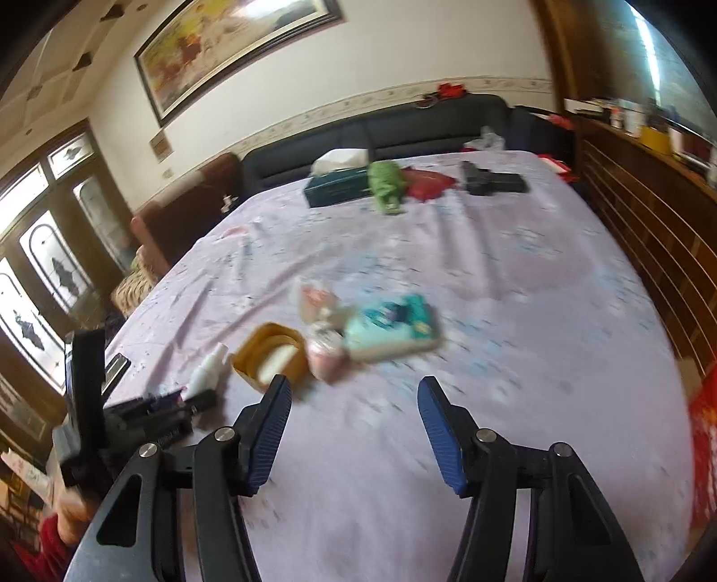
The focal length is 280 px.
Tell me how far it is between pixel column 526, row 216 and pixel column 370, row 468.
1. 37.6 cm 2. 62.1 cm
1. 37.6 cm
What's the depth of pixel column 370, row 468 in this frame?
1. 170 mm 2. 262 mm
1. 170 mm
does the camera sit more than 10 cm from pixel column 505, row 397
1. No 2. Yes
2. Yes
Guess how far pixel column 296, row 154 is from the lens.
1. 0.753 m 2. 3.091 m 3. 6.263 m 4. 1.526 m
4. 1.526 m
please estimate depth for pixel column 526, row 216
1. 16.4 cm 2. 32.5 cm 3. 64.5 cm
2. 32.5 cm
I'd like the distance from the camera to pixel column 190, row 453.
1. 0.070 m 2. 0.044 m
1. 0.070 m
